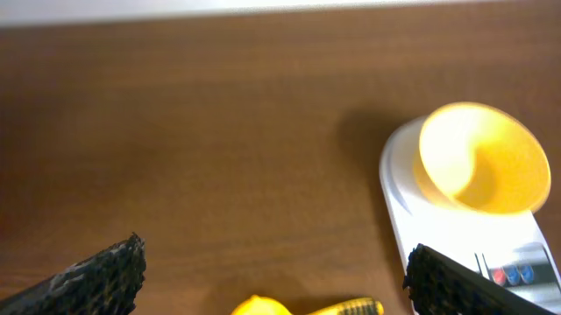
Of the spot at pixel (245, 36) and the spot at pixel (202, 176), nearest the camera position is the spot at pixel (202, 176).
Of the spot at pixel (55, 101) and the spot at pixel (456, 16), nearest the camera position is the spot at pixel (55, 101).
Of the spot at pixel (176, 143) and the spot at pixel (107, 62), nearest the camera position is the spot at pixel (176, 143).
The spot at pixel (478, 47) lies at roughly 46 cm from the camera.
